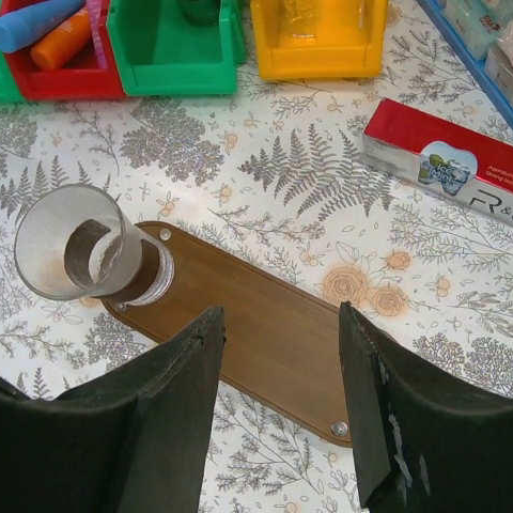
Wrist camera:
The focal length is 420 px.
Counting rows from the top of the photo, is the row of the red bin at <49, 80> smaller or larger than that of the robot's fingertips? The row number is smaller for the red bin at <49, 80>.
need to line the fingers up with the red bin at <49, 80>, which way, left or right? I'm going with left.
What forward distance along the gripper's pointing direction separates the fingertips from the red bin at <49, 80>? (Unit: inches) About 13.7 inches along the axis.
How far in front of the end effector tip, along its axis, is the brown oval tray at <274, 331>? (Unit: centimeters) 10.6 centimeters forward.
